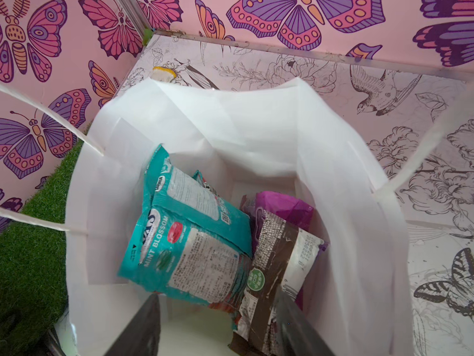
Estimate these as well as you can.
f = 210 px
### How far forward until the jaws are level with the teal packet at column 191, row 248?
0.081 m more.

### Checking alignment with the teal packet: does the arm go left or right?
I'm going with left.

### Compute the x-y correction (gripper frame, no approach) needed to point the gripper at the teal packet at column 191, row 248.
It's 0.023 m to the left and 0.042 m down in the gripper's frame.

